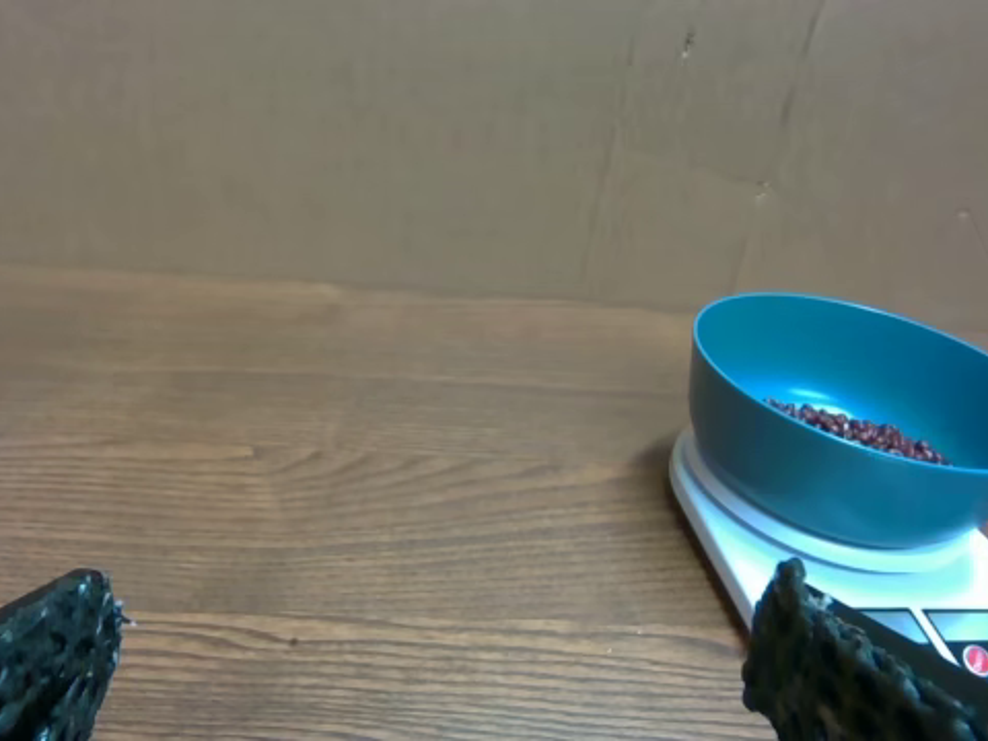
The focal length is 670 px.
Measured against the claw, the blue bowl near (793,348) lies right.
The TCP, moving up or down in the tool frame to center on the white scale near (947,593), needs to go 16 centimeters down.
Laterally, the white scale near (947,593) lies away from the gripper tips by 24 centimeters to the right.
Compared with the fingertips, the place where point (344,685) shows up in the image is lower.
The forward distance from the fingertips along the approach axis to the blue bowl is 30 centimeters.
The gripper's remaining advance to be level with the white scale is 16 centimeters.
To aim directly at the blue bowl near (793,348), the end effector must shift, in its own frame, down.
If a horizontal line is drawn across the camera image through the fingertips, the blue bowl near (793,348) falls above it.
